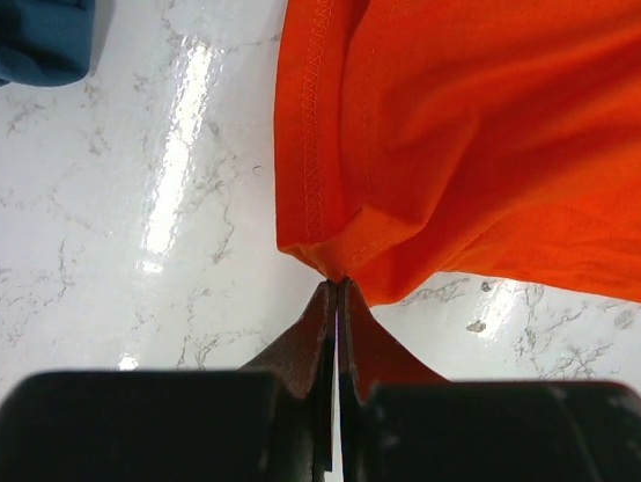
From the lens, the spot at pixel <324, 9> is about 17.8 centimetres away.
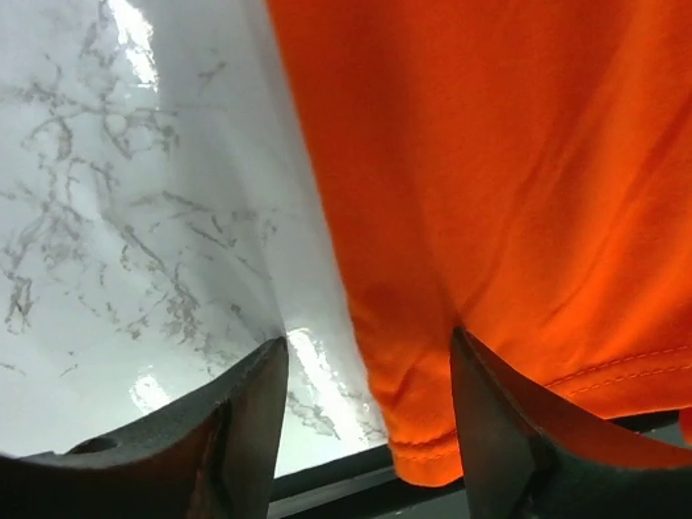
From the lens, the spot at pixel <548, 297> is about 14.6 centimetres away.
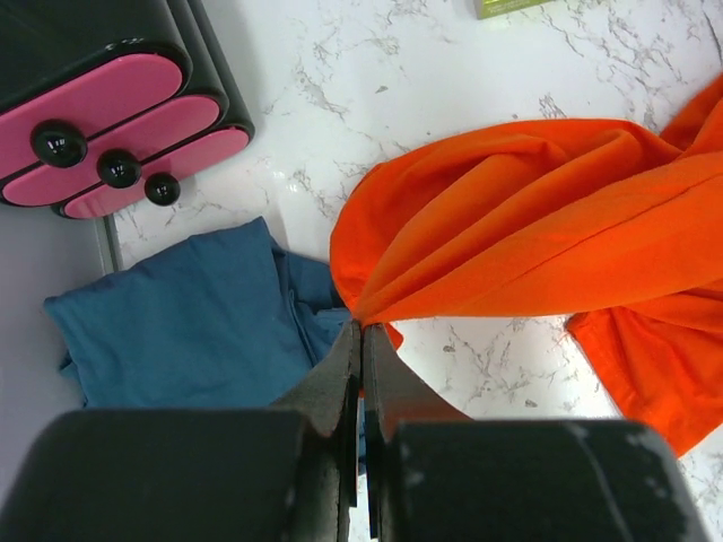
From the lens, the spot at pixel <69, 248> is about 43.0 centimetres away.
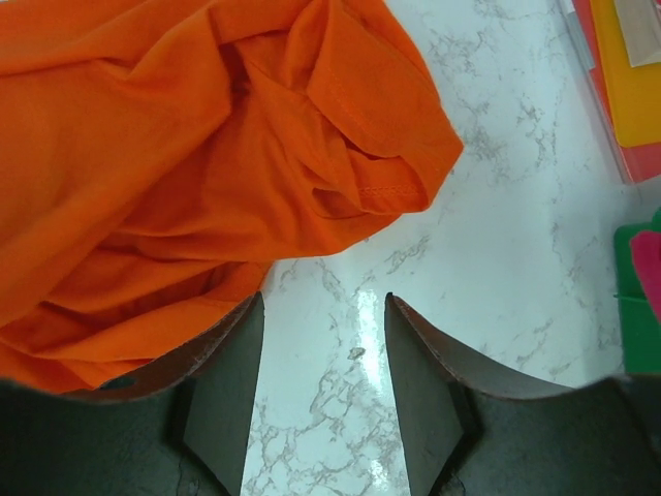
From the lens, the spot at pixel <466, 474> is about 6.6 centimetres away.
